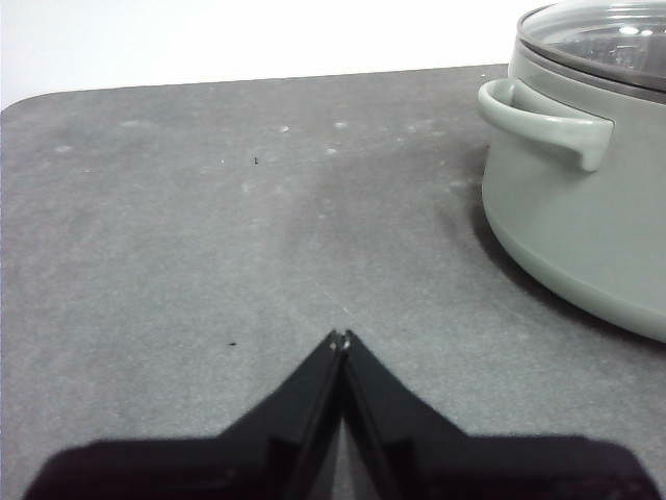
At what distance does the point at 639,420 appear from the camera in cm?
22.7

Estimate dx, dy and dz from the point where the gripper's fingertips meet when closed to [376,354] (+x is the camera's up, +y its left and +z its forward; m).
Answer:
(-0.031, -0.020, 0.132)

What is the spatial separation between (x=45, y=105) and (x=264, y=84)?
29.4 centimetres

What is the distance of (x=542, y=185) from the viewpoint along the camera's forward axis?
251mm

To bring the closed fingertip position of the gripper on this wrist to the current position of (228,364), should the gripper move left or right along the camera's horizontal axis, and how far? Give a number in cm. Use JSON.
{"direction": "left", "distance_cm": 6.2}

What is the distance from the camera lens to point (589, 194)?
229mm

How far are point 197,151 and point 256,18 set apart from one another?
278mm

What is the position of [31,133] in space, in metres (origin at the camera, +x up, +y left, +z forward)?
(0.136, 0.360, 0.554)

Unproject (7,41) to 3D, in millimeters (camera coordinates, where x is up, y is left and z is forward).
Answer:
(284, 451, 637)

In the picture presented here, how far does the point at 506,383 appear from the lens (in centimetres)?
24.6

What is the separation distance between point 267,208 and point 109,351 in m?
0.171

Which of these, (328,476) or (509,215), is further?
(509,215)

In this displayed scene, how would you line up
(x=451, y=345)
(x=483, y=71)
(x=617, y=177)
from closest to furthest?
(x=617, y=177)
(x=451, y=345)
(x=483, y=71)

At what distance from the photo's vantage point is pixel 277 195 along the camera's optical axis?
0.415 metres

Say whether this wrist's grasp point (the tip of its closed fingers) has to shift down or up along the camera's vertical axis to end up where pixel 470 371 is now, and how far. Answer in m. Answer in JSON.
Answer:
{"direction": "down", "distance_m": 0.038}

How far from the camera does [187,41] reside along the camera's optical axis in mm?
668

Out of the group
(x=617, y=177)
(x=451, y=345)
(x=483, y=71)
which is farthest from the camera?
(x=483, y=71)

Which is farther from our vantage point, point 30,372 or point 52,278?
point 52,278

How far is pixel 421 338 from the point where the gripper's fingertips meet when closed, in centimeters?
15.0

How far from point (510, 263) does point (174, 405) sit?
0.230 meters

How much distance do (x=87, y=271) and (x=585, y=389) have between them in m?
0.320

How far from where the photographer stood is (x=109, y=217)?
0.392m

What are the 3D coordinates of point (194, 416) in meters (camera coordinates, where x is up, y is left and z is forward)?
(-0.082, 0.073, 0.236)

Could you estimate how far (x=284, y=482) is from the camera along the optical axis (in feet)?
0.211

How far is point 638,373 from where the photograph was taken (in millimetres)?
249

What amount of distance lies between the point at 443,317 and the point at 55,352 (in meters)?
0.227

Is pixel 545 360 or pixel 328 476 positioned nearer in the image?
pixel 328 476
